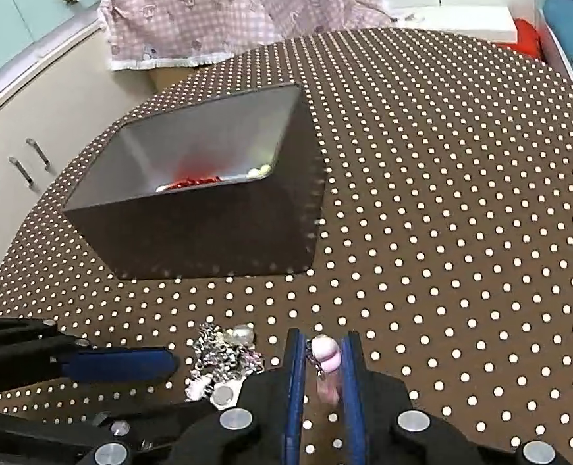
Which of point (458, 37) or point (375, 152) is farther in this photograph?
point (458, 37)

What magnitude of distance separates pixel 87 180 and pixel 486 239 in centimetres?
24.6

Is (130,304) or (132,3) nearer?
(130,304)

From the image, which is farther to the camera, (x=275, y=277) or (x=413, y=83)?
(x=413, y=83)

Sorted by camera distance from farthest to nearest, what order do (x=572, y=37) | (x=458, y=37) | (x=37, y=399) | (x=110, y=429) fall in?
(x=572, y=37) > (x=458, y=37) > (x=37, y=399) > (x=110, y=429)

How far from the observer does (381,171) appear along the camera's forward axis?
261 millimetres

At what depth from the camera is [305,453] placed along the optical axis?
0.154 meters

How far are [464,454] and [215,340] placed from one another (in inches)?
6.32

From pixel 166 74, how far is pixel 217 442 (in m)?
1.264

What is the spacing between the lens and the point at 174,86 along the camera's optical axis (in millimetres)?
494

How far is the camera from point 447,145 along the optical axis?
261 mm

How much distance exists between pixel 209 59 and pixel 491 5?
106.4 cm

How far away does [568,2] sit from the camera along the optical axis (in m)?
1.006

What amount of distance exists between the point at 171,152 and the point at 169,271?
98 millimetres

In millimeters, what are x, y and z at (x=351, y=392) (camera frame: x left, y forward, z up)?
(-15, 90, -38)

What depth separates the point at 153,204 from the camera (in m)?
0.201

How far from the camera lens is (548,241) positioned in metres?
0.184

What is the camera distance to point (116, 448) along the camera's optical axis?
0.219 ft

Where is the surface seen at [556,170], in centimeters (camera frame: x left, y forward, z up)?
(-17.0, 21.4, 4.1)

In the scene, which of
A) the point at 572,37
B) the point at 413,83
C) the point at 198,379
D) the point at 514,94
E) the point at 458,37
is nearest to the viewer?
the point at 198,379

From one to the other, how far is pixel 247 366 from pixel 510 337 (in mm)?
124

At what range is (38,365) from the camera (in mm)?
157

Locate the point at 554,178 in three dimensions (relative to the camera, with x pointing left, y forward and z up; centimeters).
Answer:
(-16.4, 21.1, 3.5)
